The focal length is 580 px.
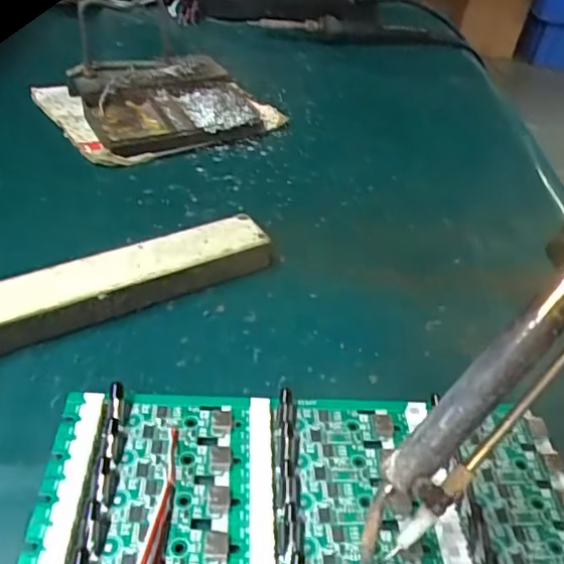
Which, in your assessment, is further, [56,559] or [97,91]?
[97,91]

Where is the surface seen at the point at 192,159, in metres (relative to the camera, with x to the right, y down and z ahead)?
(-0.059, -0.081, 0.381)

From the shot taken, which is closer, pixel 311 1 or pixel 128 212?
pixel 128 212

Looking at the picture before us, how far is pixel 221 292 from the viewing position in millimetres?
284

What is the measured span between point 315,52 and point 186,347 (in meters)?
0.39

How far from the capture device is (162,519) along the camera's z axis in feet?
0.63

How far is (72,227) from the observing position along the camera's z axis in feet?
1.03

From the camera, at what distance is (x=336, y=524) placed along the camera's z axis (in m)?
0.20

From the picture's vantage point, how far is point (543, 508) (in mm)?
208

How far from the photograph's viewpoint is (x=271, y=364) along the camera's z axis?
0.25m

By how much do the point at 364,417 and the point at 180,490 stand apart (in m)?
0.08

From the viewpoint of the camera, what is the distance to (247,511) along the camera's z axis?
19.7cm

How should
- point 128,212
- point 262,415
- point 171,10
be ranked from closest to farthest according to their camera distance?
point 262,415
point 128,212
point 171,10

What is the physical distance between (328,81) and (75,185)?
0.26 m

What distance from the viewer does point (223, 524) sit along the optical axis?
19.3 centimetres

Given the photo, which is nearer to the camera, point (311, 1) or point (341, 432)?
point (341, 432)

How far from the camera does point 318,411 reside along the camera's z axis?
231 millimetres

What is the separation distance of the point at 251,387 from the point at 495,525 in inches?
4.13

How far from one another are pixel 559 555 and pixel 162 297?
18.9 cm

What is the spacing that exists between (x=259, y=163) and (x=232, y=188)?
1.45 inches

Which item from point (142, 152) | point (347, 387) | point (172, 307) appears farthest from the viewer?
point (142, 152)

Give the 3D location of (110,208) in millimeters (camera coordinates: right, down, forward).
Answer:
(-98, -42, 330)

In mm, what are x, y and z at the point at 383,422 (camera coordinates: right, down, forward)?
(40, 56, 228)
